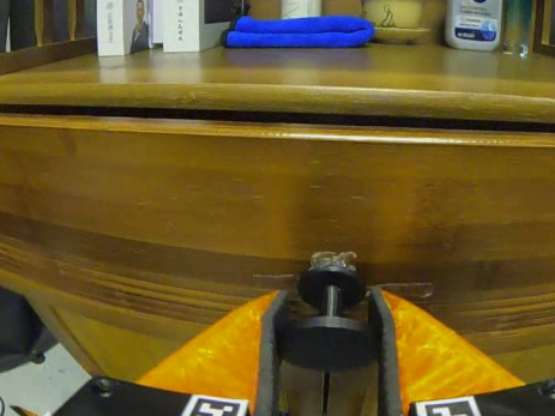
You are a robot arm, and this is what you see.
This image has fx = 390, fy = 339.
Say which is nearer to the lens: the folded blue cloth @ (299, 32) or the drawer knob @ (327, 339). the drawer knob
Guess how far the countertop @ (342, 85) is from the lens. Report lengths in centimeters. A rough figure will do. around 16 centimeters
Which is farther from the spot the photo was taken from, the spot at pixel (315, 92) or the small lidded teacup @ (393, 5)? the small lidded teacup @ (393, 5)
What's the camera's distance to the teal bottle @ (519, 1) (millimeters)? around 309 millimeters
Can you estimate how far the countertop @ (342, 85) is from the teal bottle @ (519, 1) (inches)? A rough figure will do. around 13 inches
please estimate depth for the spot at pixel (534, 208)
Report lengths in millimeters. around 141 millimeters
